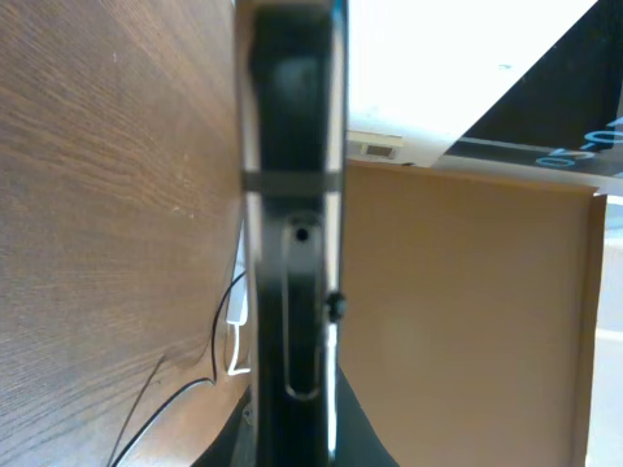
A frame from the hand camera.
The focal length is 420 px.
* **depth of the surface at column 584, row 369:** 39.4 inches
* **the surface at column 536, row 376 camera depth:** 39.7 inches
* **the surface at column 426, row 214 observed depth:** 42.4 inches
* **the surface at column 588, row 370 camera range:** 39.4 inches
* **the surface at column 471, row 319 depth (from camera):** 40.6 inches
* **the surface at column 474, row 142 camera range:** 43.1 inches
